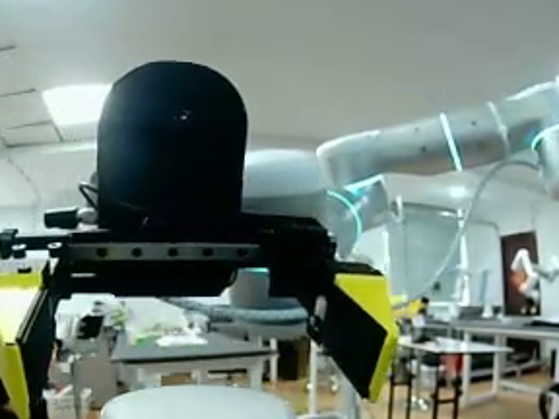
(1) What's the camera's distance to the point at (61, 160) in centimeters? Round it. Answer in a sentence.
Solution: From where the picture was taken, the point at (61, 160) is about 345 centimeters away.
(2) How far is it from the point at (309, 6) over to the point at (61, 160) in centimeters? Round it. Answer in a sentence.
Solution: distance from the point at (309, 6) to the point at (61, 160) is roughly 264 centimeters
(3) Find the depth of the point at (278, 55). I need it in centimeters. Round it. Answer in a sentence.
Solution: The camera is separated from the point at (278, 55) by 251 centimeters.
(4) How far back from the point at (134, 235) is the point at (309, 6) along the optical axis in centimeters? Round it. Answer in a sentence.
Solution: The depth gap between the point at (134, 235) and the farther point at (309, 6) is 189 centimeters.
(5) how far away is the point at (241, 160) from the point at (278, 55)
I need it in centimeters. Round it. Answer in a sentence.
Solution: The distance separating the point at (278, 55) and the point at (241, 160) is roughly 252 centimeters.
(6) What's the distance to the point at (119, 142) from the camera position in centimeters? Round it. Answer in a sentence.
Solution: The point at (119, 142) is at a depth of 17 centimeters.
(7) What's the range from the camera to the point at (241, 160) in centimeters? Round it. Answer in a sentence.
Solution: The distance between the camera and the point at (241, 160) comes out to 19 centimeters.
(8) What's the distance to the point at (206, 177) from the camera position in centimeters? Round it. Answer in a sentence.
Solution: From where the picture was taken, the point at (206, 177) is about 18 centimeters away.
